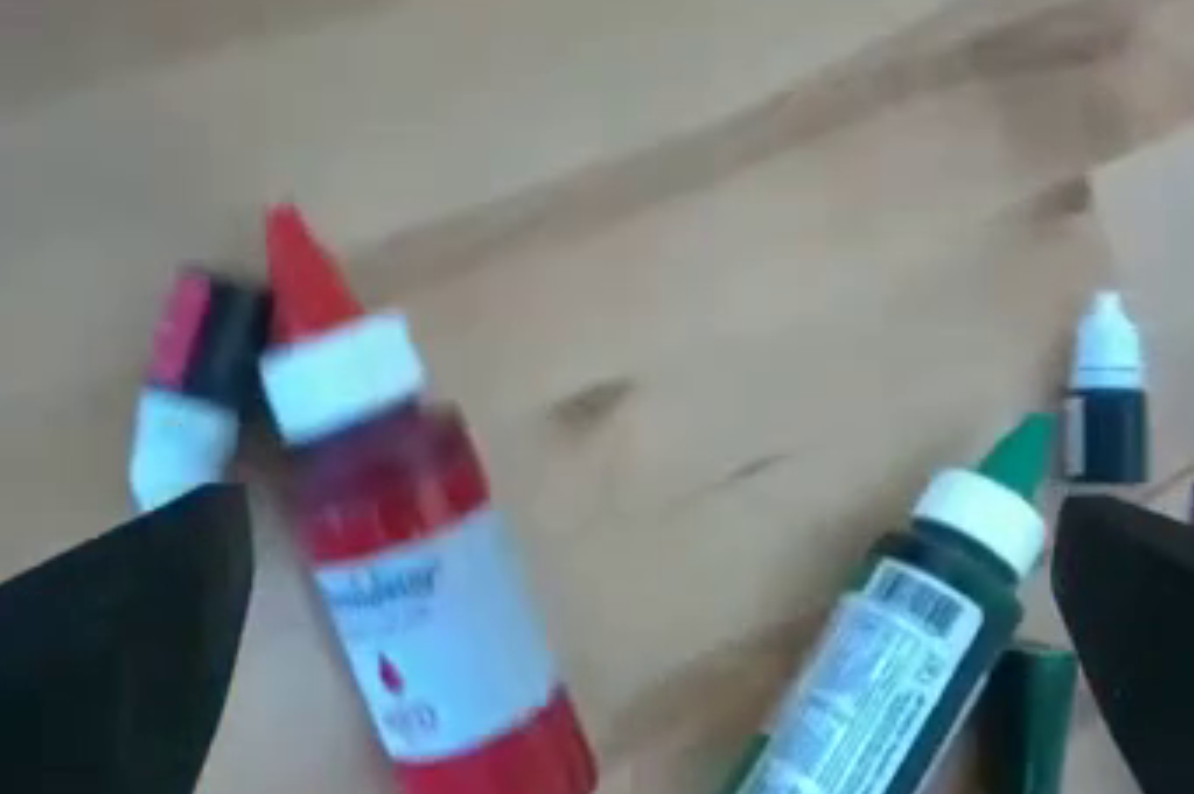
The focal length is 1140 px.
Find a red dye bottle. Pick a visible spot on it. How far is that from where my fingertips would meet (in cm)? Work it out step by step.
Where the fingertips would meet: at (661, 537), depth ≈ 11.0 cm
Red dye bottle: at (411, 550), depth ≈ 19.2 cm
Ahead = object depth − fingertip depth = 19.2 − 11.0 = 8.2 cm
Right of the fingertips ≈ -3.5 cm
Down from the fingertips ≈ 1.7 cm
Distance = √(ahead² + right² + down²) = √(8.2² + (-3.5)² + 1.7²) = 9.1 cm
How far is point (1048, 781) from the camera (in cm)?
26.1
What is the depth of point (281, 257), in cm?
20.1
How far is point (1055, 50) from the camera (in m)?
0.295
